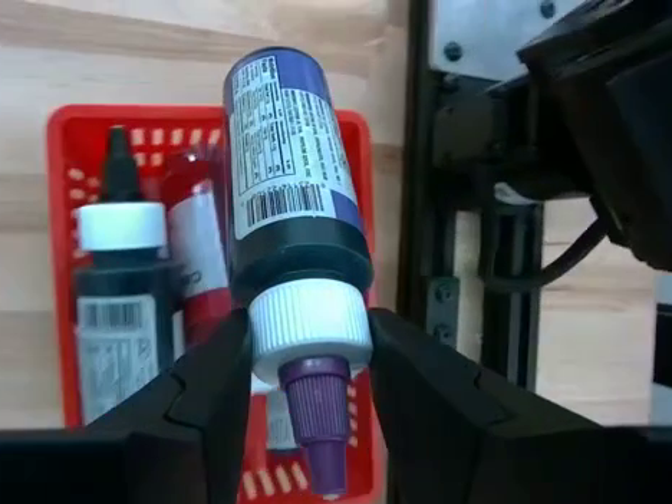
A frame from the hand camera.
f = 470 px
(1) Copying the photo's arrangement of the white cap at (119, 224) and the purple nozzle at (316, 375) onto a shelf, which side would the white cap at (119, 224) occupy, left or right? Answer in JSON.
Solution: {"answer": "left"}
(2) Ranking the objects by how close they appear to the image's bottom edge, closest first, does the purple nozzle rank above the white cap at (119, 224)? Answer in JSON.
Solution: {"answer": "yes"}
(3) Trimming the picture from its left side, which would disappear sooner: the white cap at (119, 224) or the purple-labelled bottle at (300, 267)? Answer in JSON.
Solution: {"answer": "the white cap"}
(4) Splitting the image down the middle and listing items per half, on which half's list, left or right, does the red basket at (170, 128) appear? Answer in JSON.
Solution: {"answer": "left"}
(5) Pulled directly away from the camera, would the white cap at (119, 224) lead the way ahead of the purple nozzle? Answer in JSON.
Solution: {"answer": "yes"}
